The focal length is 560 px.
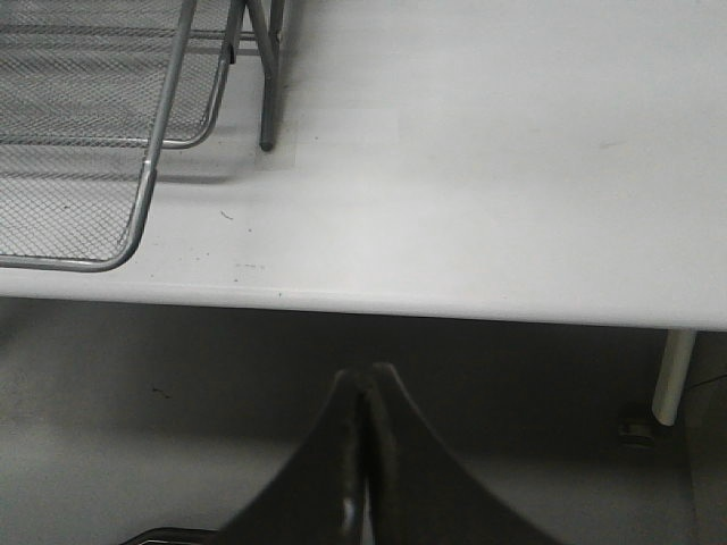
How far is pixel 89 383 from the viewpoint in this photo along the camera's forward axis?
1.12 metres

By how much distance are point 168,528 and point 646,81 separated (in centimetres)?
101.8

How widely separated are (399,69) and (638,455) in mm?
842

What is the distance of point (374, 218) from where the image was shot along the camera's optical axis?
387 mm

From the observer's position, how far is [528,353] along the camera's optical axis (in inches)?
38.21

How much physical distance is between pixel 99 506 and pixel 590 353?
36.41 inches

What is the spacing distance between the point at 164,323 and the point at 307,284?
83.5 centimetres

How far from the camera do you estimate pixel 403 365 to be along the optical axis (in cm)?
105.2

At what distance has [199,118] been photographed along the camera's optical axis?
375mm

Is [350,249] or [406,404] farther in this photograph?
[350,249]

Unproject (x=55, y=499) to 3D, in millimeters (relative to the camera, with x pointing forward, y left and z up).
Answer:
(1053, 569, -447)

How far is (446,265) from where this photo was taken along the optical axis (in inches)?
14.60

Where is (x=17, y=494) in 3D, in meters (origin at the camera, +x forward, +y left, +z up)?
(1.063, 0.646, -0.444)

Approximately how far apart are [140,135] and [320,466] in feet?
1.16

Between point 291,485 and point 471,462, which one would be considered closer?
point 291,485

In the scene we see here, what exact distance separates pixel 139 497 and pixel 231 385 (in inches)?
10.01

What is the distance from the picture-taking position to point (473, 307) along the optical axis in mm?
360

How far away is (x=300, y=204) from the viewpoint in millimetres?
394

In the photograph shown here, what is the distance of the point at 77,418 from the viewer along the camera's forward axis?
110.4cm

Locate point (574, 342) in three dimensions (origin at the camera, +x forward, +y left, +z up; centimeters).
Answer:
(93.2, -35.5, -13.7)

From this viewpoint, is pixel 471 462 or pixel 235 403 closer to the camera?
pixel 471 462

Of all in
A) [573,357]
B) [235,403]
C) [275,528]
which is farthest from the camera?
[235,403]

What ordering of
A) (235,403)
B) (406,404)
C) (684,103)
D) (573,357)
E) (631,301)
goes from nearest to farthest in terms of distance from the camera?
(406,404)
(631,301)
(684,103)
(573,357)
(235,403)
